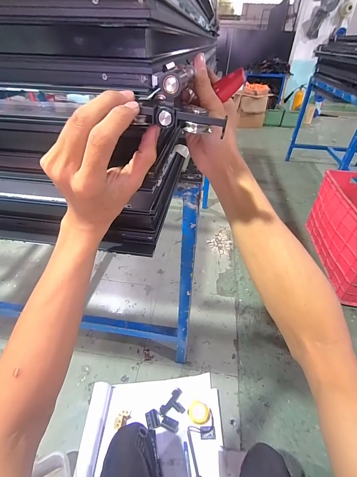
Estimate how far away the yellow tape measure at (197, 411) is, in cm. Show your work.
Edge pixels: (199, 401), (199, 425)
Real size ~ 8.3 cm
Size in pixels = 425 - 401 = 24 px
Focal length ~ 250 px
Depth = focal length * real size / size in pixels = 250 * 8.3 / 24 = 86.5 cm
